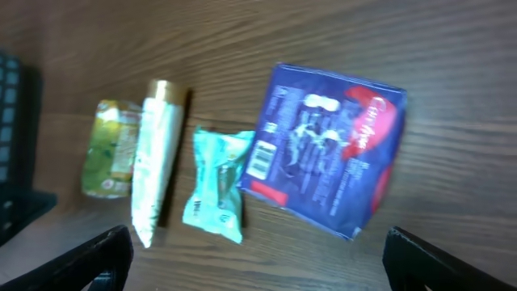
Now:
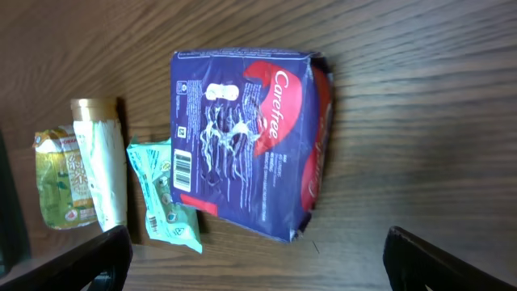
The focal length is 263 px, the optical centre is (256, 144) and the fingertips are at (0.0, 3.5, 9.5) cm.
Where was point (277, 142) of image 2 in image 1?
[363, 151]
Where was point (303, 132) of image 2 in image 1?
[388, 149]
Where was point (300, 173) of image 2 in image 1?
[376, 180]
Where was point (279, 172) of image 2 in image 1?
[359, 176]
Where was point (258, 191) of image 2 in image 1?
[334, 189]
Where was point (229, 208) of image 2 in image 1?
[300, 199]
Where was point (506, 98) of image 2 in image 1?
out of view
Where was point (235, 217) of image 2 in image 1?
[303, 208]
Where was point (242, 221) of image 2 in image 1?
[309, 214]
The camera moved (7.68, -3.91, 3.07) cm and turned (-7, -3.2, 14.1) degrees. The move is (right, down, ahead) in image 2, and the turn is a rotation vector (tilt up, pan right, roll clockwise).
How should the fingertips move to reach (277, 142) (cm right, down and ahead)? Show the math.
Match in image 1: (363, 151)
Lens distortion: small
Corrected for the turn = (363, 151) rotated by (7, 3.2, -14.1) degrees = (376, 90)
Shift in x = 376 - 277 = 99 px
Pixels from centre = 376 - 256 = 120 px
Depth = (focal length * move right - pixels from centre * move ahead) / shift = (263 * 7.68 - 120 * 3.07) / 99 = (2019.84 - 368.4) / 99 = 1651.44 / 99 = 16.7 cm
Right of the camera = (x - centre x) * depth / focal length = (277 - 256) * 16.7 / 263 = 1.3 cm
Down from the camera = (y - centre y) * depth / focal length = (142 - 144) * 16.7 / 263 = -0.1 cm
From the fingertips = (right, down, depth) - fingertips = (1.3, -0.1, 16.7) - (0.0, 3.5, 9.5) = (1.3, -3.6, 7.2) cm
If I closed now, would that point be between the fingertips? no
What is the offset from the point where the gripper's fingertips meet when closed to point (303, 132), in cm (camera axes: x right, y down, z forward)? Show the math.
Match in image 1: (388, 149)
Lens distortion: small
Corrected for the turn = (388, 149) rotated by (7, 3.2, -14.1) degrees = (402, 81)
Shift in x = 402 - 303 = 99 px
Pixels from centre = 402 - 256 = 146 px
Depth = (focal length * move right - pixels from centre * move ahead) / shift = (263 * 7.68 - 146 * 3.07) / 99 = (2019.84 - 448.22) / 99 = 1571.62 / 99 = 15.9 cm
Right of the camera = (x - centre x) * depth / focal length = (303 - 256) * 15.9 / 263 = 2.8 cm
Down from the camera = (y - centre y) * depth / focal length = (132 - 144) * 15.9 / 263 = -0.7 cm
From the fingertips = (right, down, depth) - fingertips = (2.8, -0.7, 15.9) - (0.0, 3.5, 9.5) = (2.8, -4.2, 6.4) cm
If I closed now, would that point be between the fingertips? no
